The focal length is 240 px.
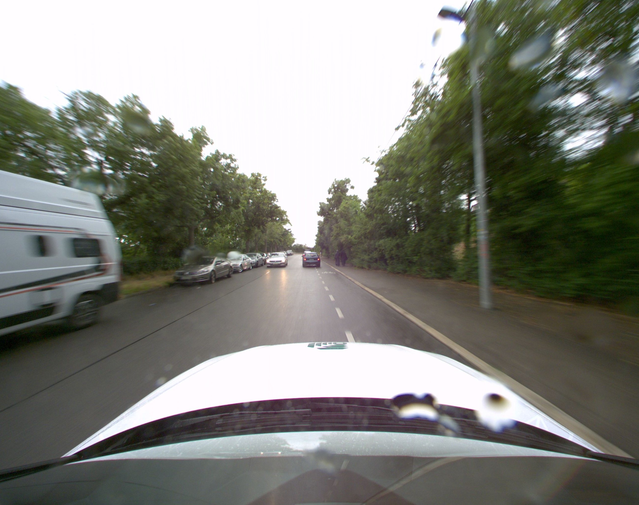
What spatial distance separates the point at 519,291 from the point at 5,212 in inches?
489

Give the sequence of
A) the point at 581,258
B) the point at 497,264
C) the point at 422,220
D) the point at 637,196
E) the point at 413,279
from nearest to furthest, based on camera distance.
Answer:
the point at 637,196
the point at 581,258
the point at 497,264
the point at 413,279
the point at 422,220

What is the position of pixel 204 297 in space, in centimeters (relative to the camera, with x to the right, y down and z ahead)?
(-392, 151, 835)

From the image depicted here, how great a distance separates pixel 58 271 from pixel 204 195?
35.4ft

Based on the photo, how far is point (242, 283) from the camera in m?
11.6

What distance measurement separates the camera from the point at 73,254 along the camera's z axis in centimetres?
507

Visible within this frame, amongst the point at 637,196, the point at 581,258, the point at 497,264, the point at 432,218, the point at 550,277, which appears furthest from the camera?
the point at 432,218

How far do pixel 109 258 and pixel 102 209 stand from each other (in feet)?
4.07

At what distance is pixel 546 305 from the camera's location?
5964 mm

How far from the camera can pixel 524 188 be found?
7608mm

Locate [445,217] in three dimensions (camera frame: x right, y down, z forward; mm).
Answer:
(6715, -1824, 12602)

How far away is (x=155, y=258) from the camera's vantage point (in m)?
18.4

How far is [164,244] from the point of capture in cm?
2079

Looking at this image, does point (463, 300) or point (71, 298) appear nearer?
point (71, 298)

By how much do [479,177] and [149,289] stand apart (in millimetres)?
12846

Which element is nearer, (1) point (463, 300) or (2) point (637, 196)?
(2) point (637, 196)

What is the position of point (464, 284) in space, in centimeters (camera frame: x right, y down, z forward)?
(613, 132, 1001)

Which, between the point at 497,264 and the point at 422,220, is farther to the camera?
the point at 422,220

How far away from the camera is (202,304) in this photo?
23.9ft

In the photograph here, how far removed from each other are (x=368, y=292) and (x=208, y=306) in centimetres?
541

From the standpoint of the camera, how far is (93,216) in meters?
5.76

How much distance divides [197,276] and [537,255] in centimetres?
1352

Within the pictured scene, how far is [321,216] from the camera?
33126 millimetres
